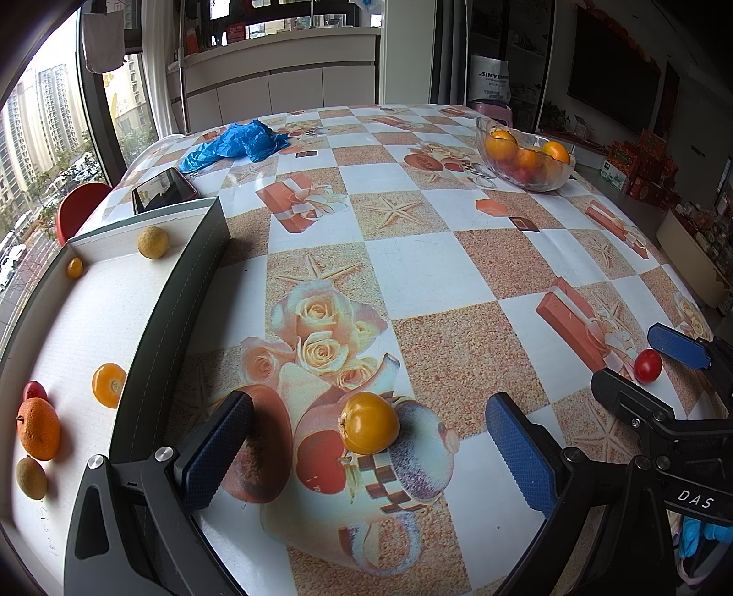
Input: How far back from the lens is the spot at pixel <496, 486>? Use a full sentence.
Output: In this image, the depth of the spot at pixel <496, 486> is roughly 9.0 centimeters.
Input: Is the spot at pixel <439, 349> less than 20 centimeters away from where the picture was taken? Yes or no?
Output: Yes
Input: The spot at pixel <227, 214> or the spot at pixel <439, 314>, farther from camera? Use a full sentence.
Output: Between the spot at pixel <227, 214> and the spot at pixel <439, 314>, the object deeper in the scene is the spot at pixel <227, 214>.
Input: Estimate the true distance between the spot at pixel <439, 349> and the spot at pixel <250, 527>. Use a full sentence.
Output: In the real scene, the spot at pixel <439, 349> and the spot at pixel <250, 527> are separated by 11.5 centimeters, point to point.
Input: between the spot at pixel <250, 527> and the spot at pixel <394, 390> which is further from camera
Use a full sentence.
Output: In this photo, of the spot at pixel <250, 527> and the spot at pixel <394, 390>, the more distant one is the spot at pixel <394, 390>.
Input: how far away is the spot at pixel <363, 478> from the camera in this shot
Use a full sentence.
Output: The distance from the camera to the spot at pixel <363, 478> is 9.5 centimeters.
